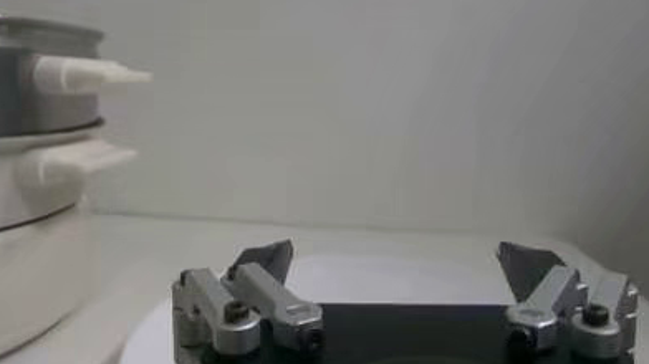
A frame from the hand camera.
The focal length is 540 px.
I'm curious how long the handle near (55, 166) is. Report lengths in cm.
Around 8.5 cm.

